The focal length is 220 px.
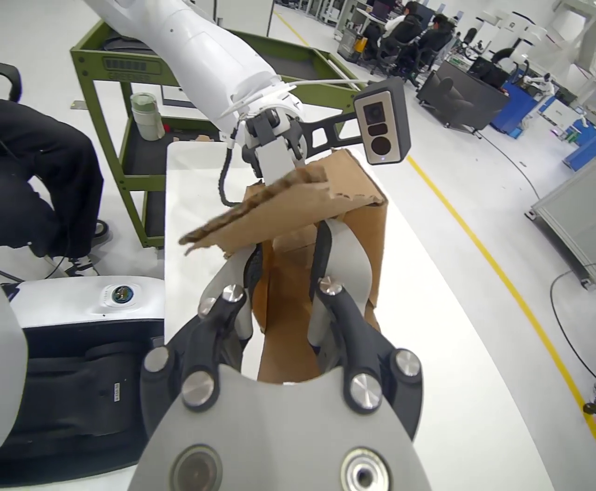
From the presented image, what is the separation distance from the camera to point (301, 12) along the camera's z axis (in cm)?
452.2

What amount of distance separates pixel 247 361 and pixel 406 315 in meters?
0.321

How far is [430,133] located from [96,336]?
3.711 m

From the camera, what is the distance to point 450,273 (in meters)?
1.430

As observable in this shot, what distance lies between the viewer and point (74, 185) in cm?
63.4

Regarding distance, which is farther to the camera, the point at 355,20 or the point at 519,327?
the point at 355,20

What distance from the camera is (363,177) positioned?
0.118 meters

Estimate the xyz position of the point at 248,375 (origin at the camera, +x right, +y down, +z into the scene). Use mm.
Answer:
(-55, 203, 330)

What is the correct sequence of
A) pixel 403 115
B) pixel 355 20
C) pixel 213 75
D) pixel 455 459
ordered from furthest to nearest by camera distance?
pixel 355 20 → pixel 455 459 → pixel 213 75 → pixel 403 115

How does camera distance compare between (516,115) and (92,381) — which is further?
(516,115)

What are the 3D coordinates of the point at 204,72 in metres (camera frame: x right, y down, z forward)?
(-0.101, -0.207, 0.269)

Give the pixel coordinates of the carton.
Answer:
(289, 283)

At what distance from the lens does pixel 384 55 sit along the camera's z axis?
3.638 meters

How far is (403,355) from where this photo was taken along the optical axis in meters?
0.065

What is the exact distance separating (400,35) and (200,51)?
473.9cm

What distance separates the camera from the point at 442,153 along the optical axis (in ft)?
8.296

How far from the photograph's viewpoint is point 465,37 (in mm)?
3210

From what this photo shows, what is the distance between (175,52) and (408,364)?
396 millimetres
